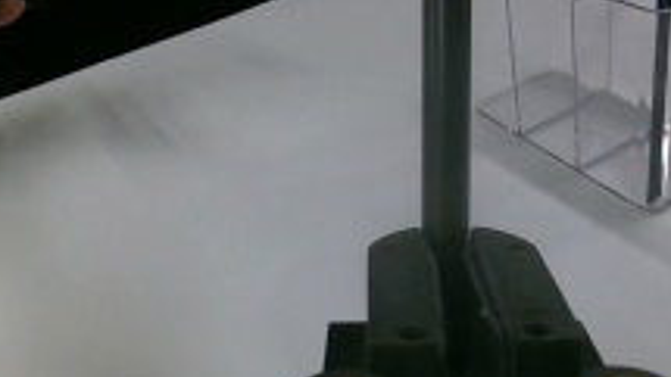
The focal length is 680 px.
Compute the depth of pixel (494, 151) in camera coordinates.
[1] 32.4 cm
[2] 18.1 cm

1

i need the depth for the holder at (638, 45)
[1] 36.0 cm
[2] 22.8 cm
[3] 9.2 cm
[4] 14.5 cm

2

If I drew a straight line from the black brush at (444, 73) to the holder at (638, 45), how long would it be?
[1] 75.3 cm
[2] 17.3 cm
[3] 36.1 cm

2

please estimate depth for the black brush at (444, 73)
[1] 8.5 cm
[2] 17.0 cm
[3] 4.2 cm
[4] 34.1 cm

1

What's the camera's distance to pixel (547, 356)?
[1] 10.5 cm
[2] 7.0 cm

2

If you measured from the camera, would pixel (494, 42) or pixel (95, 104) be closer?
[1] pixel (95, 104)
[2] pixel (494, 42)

2

